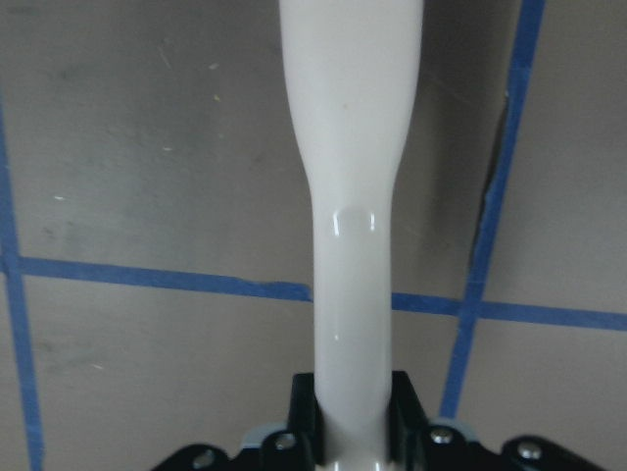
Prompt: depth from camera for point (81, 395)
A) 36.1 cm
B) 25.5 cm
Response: B) 25.5 cm

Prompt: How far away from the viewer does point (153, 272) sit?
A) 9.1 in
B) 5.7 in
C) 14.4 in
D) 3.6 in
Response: A) 9.1 in

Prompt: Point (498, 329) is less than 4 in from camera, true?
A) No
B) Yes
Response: A) No

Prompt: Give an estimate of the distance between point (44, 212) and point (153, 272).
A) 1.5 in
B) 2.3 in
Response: B) 2.3 in

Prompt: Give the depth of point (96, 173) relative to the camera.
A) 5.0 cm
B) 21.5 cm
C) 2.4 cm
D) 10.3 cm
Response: B) 21.5 cm

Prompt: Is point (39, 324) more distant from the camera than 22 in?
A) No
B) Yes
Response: A) No

